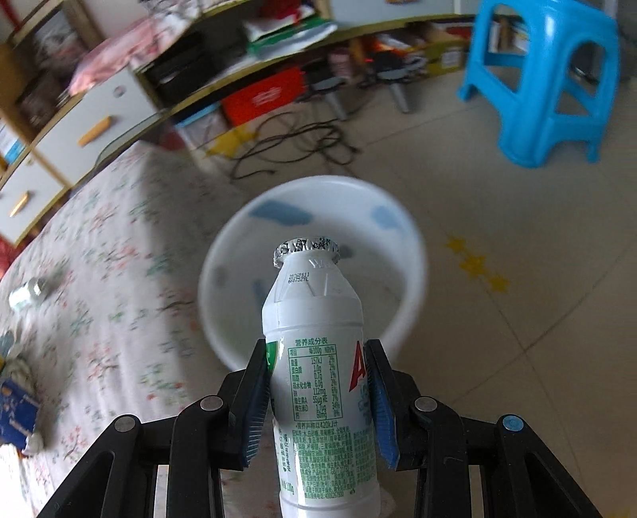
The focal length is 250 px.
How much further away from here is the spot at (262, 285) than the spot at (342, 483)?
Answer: 20.7 centimeters.
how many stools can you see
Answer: There is one stool.
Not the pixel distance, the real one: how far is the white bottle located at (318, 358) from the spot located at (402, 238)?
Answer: 14.4 centimeters.
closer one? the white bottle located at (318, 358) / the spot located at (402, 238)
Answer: The white bottle.
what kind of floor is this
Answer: Pale tile floor
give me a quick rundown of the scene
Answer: A black gripper is holding a white bottle with a foil-covered top and green printed text, above a round white tub. On the left is a floral cloth with a few items on it, and a blue plastic stool stands at the upper right. Along the back are drawers, a shelf with assorted things and a tangle of dark cable on the floor.
